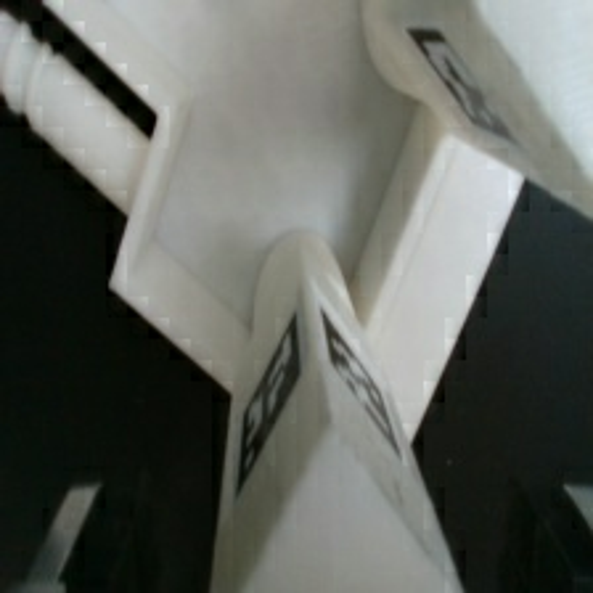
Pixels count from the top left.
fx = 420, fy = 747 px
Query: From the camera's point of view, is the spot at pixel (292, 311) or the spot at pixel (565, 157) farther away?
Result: spot at pixel (292, 311)
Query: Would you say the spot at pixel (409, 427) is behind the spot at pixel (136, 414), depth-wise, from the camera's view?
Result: No.
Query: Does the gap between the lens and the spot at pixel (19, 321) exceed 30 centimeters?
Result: No.
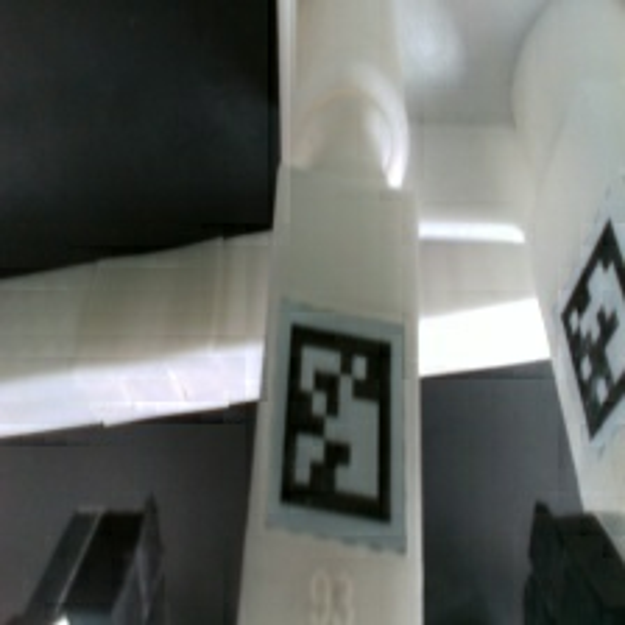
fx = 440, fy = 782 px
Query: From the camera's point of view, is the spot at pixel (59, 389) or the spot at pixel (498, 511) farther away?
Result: spot at pixel (498, 511)
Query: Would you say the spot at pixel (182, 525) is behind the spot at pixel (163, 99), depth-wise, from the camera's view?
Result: Yes.
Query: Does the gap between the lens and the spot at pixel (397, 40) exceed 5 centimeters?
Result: Yes.
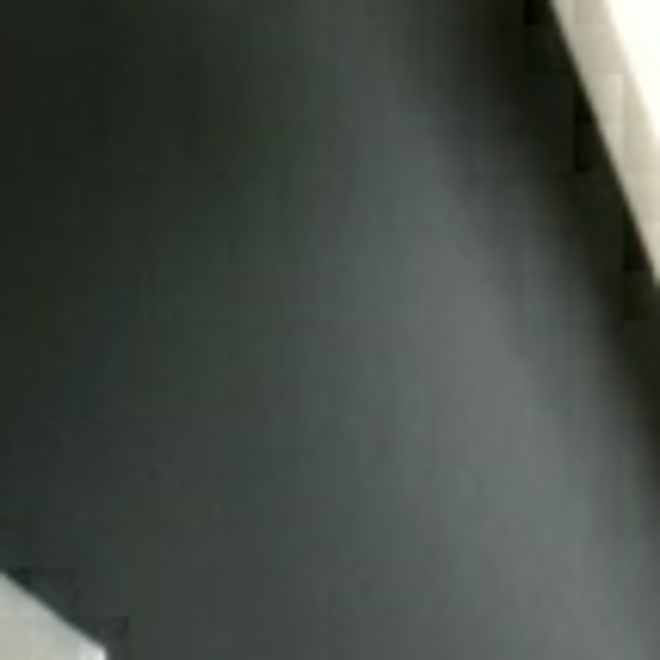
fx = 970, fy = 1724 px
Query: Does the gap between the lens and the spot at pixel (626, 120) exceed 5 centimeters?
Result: Yes.
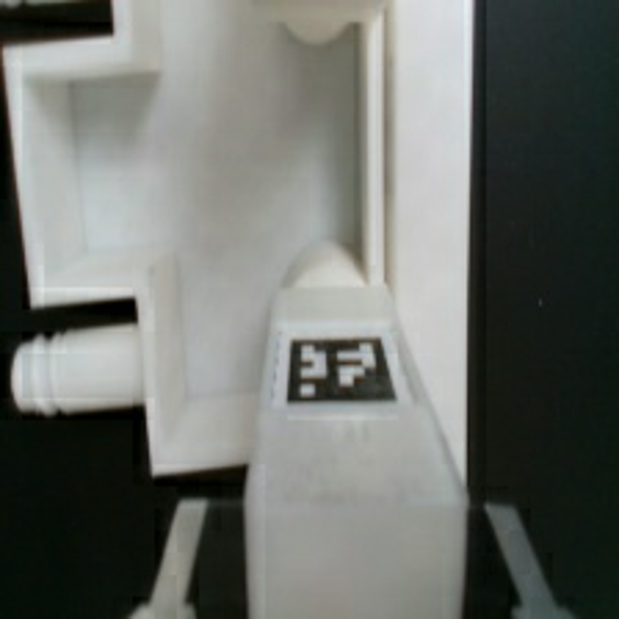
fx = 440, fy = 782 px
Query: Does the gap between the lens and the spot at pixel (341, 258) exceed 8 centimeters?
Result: Yes.
